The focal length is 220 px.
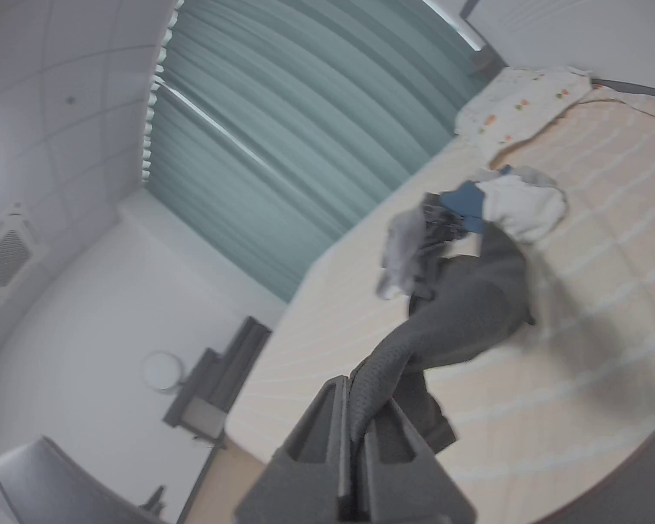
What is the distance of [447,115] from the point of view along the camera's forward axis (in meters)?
1.161

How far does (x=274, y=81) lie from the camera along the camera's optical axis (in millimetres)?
1356

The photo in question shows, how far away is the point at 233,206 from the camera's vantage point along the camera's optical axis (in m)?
2.308

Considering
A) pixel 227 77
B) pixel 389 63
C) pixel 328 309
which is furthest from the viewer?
pixel 227 77

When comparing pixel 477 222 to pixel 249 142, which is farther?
pixel 249 142

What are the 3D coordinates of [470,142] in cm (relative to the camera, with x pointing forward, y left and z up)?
(72.9, -57.3, 48.8)

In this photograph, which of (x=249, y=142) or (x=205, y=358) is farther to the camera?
(x=205, y=358)

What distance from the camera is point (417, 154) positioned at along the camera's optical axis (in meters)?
1.397

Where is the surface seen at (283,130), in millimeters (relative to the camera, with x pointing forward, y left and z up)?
(1601, 362, 1035)

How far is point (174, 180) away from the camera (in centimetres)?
234.8

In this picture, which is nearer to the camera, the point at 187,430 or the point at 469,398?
the point at 469,398

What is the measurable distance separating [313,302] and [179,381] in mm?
2371

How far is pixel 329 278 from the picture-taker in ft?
4.074

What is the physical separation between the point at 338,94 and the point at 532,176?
1.432m

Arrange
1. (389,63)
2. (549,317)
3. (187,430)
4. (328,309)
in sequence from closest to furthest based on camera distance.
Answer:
(549,317) → (328,309) → (389,63) → (187,430)

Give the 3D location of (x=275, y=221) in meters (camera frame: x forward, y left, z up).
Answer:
(2.251, 0.530, 0.411)

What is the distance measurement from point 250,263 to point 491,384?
2924 millimetres

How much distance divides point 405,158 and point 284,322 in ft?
4.663

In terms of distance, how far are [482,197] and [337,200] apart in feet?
5.136

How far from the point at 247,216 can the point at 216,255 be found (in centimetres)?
97.4

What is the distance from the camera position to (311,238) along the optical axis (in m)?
2.251

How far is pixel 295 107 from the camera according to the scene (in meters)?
1.451

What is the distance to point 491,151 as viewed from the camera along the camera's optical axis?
501 mm
